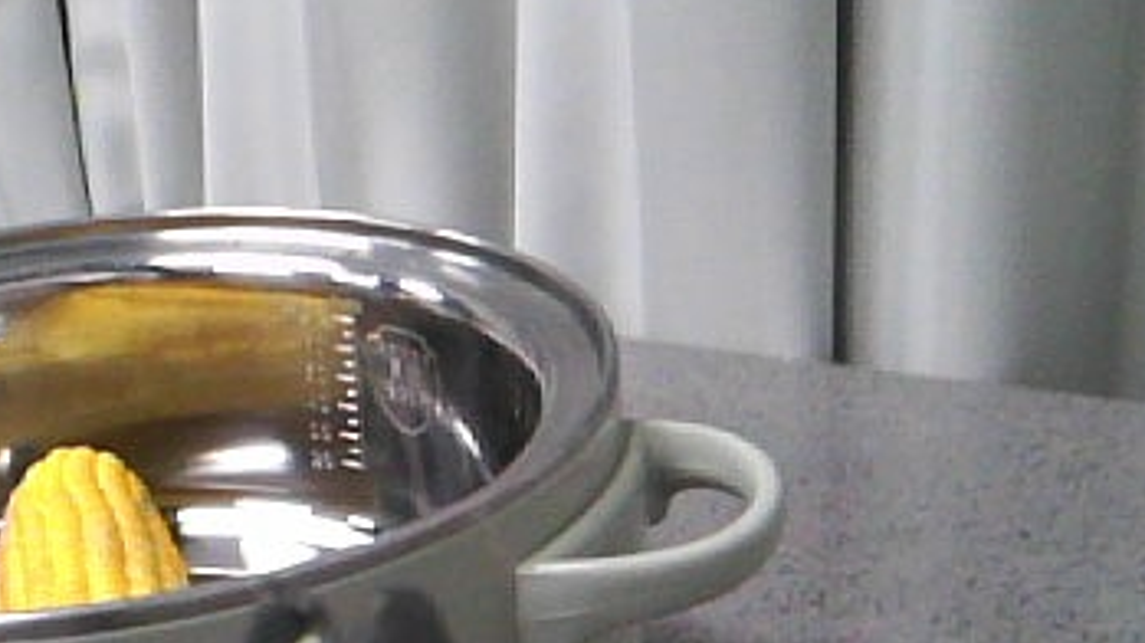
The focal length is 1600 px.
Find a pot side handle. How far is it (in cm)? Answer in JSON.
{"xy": [572, 598], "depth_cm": 28.7}
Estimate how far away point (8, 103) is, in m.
0.90
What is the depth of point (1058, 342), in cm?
68.1
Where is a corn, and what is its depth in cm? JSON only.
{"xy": [83, 536], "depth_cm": 37.9}
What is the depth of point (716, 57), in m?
0.68
